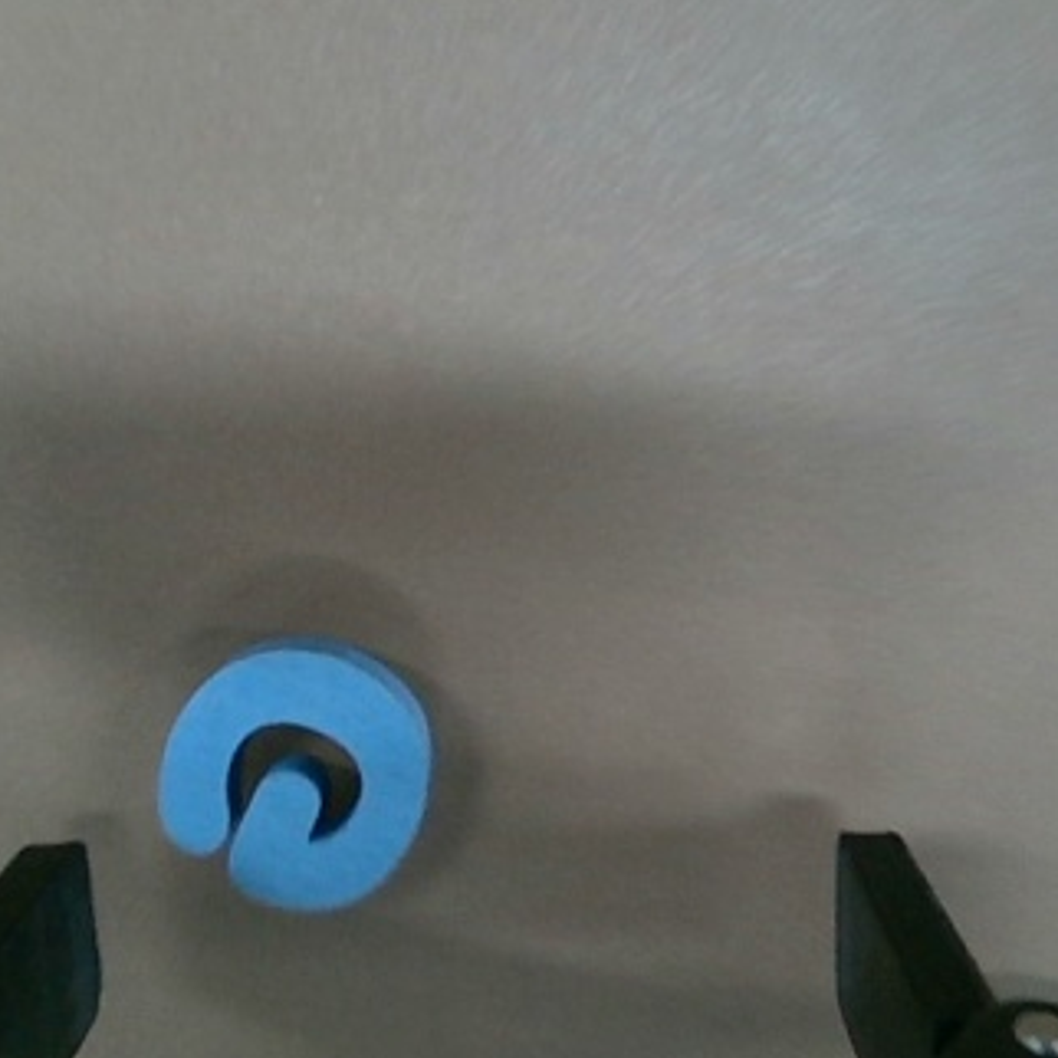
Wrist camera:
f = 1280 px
**Question:** Depth estimate for the small round blue toy letter, please. A rough figure will do. Tell me briefly.
**Answer:** Approximately 6 inches.

**Question:** Verify: width of the small round blue toy letter > 0.55 inches?
**Answer:** Yep

